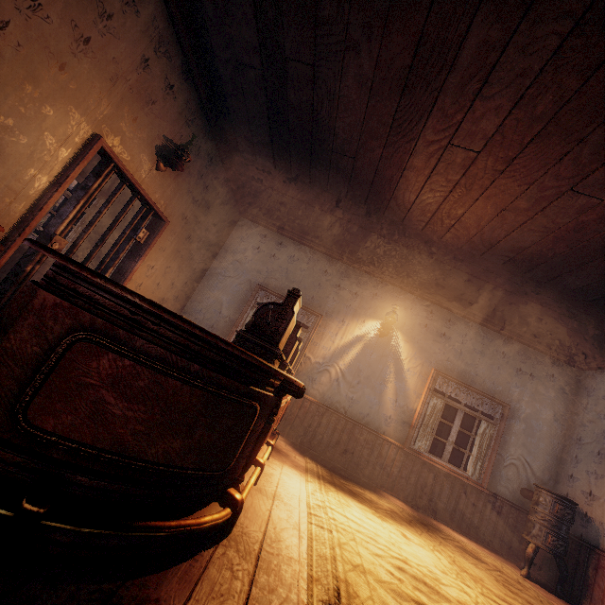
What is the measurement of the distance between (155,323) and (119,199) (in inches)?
238

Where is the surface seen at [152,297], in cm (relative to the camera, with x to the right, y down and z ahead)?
(-259, -9, 523)

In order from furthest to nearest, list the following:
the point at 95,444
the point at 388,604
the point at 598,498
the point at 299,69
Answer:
the point at 598,498, the point at 299,69, the point at 388,604, the point at 95,444

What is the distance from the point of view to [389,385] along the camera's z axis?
6.01 metres

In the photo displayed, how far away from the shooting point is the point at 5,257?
275 centimetres

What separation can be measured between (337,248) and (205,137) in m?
3.31

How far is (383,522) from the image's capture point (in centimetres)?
350

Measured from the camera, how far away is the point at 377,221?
16.8 feet

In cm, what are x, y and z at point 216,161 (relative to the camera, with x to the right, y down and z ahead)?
(-147, -243, 520)

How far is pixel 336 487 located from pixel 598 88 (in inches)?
188

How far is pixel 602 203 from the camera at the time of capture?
310 centimetres

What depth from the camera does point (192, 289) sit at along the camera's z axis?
21.1ft

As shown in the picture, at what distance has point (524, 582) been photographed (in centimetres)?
407

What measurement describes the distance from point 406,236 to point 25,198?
4908 mm

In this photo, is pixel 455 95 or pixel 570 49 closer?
pixel 570 49

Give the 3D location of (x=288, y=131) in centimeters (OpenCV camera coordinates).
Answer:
(-19, -238, 423)

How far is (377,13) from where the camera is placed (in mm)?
2547

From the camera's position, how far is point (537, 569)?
5074mm

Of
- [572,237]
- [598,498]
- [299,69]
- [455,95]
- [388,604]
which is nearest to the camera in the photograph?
[388,604]

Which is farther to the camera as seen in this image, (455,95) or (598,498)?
(598,498)

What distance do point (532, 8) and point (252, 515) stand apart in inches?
161

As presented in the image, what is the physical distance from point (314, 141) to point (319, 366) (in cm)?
402

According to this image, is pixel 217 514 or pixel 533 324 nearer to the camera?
pixel 217 514
